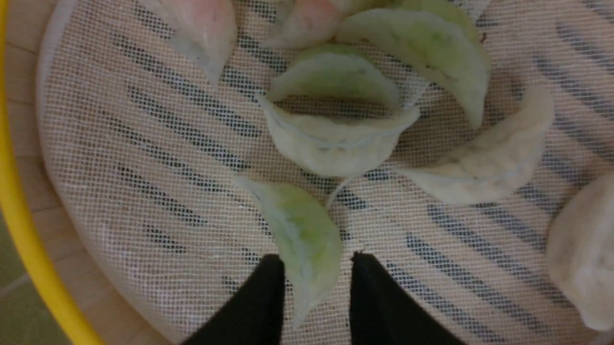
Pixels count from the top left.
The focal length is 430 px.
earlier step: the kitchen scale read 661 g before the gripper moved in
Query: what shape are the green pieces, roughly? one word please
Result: crescent
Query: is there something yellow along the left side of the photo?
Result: yes, a yellow rim runs along the left side.
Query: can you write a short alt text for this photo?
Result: a robot gripper hovers over green, white and pinkish dumplings on a woven surface.
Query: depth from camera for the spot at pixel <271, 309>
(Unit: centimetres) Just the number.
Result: 9.2
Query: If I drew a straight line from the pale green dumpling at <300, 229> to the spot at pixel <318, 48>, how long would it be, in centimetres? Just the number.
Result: 6.7
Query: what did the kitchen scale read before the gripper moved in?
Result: 661 g
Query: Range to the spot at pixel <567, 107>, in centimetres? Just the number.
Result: 17.5
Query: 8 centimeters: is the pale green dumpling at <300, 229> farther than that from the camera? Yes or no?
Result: yes
